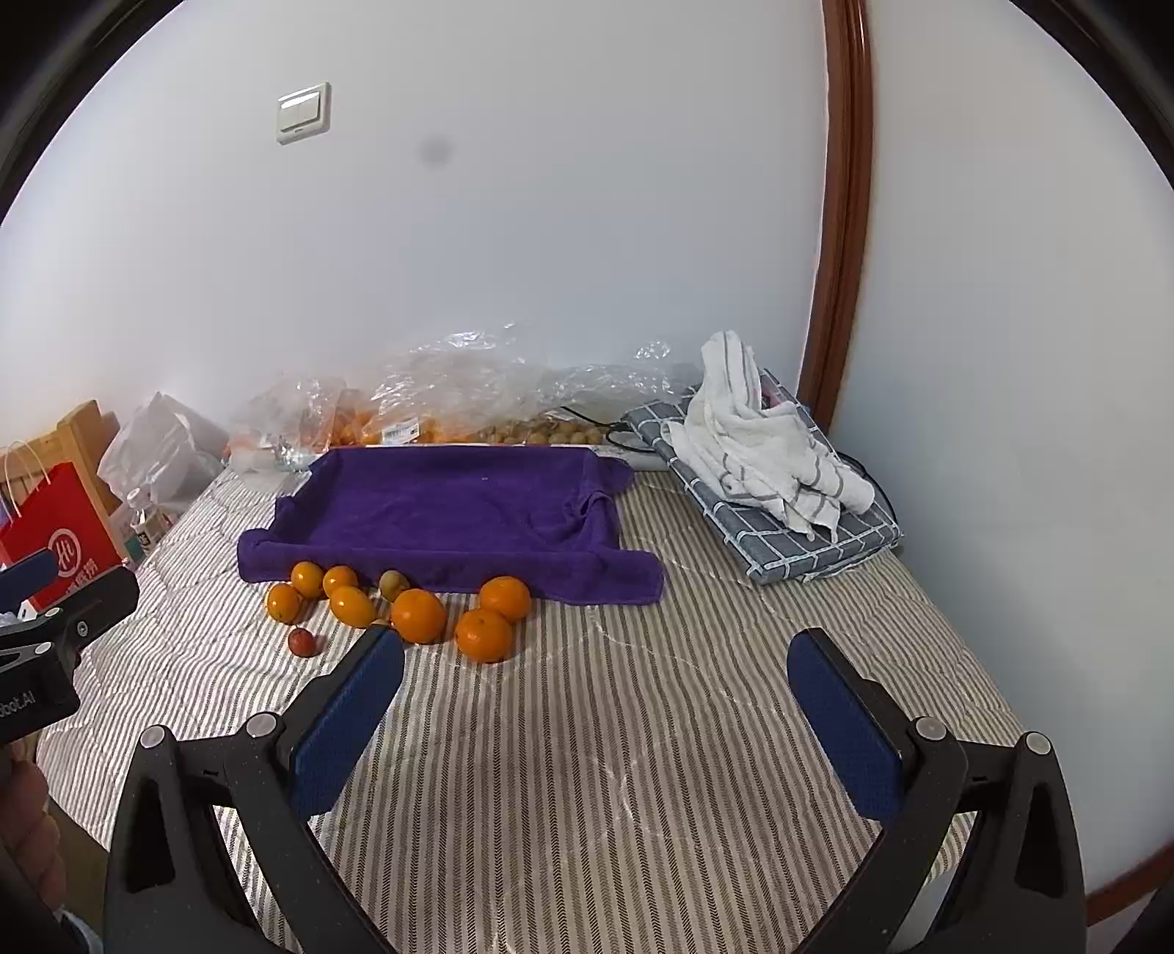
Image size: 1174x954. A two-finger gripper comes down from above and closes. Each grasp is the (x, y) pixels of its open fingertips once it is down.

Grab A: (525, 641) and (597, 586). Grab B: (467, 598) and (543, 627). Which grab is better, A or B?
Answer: B

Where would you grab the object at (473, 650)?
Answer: [[456, 659], [539, 604]]

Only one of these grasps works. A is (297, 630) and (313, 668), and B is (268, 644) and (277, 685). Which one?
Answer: A

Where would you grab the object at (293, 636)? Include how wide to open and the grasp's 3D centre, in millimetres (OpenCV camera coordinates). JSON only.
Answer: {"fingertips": [[271, 658], [337, 633]], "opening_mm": 64, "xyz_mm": [-233, 117, 292]}

